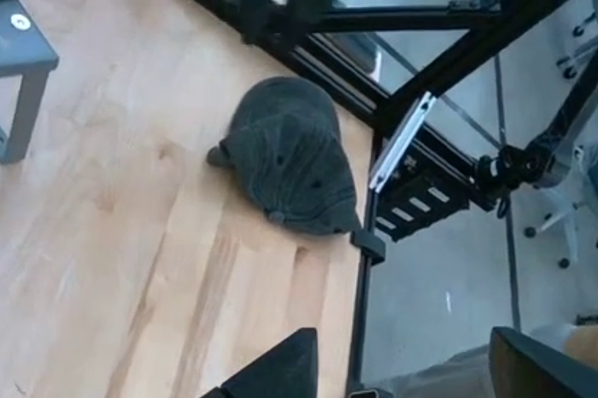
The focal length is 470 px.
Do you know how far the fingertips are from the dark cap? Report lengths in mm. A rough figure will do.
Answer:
436 mm.
